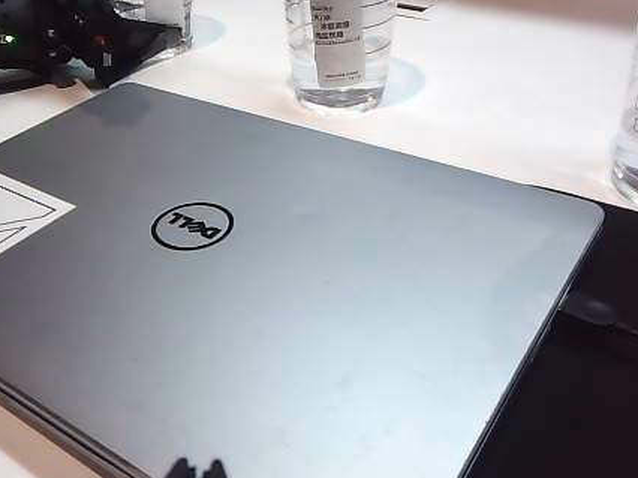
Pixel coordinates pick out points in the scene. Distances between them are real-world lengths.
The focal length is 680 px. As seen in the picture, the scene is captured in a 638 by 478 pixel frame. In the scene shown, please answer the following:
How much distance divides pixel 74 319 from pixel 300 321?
93 millimetres

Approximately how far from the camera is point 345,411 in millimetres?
237

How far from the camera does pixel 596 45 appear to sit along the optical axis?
56.2 centimetres

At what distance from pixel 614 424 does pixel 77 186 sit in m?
0.27

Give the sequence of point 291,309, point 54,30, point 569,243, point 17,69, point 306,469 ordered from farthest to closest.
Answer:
point 17,69 → point 54,30 → point 569,243 → point 291,309 → point 306,469

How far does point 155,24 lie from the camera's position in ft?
1.76

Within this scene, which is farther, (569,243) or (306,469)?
(569,243)

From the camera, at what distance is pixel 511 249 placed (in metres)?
0.31

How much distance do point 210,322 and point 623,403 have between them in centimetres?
15.8

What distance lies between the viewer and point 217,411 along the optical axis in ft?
0.78

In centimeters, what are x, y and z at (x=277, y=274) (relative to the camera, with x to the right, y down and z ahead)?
(-1.8, 1.6, 29.5)

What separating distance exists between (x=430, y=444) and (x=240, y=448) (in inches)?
2.44

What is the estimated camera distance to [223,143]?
1.283ft

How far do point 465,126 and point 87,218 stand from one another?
0.25 m

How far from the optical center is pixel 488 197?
0.34 meters

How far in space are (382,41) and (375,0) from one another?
0.03m

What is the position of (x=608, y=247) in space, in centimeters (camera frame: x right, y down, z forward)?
(13.8, 0.4, 33.9)

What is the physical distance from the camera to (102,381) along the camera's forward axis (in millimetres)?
248

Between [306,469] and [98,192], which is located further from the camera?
[98,192]

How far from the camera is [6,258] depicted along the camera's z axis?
0.31 m

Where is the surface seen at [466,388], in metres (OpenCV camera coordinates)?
(0.051, 0.052, 0.245)

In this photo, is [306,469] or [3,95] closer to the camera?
[306,469]

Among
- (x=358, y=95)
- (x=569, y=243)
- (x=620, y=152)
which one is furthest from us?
(x=358, y=95)
